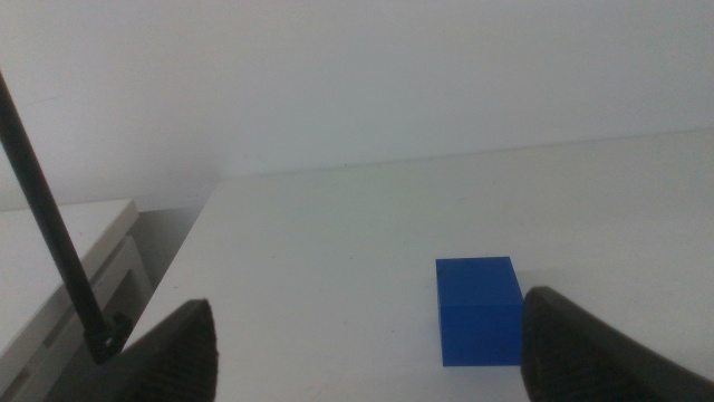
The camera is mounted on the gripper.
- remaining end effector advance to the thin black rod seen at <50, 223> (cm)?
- 29.0 centimeters
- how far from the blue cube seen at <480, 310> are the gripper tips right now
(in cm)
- 20.2 centimeters
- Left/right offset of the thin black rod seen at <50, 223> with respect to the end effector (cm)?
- 25.9 centimeters left
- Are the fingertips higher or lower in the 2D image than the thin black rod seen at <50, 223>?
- lower
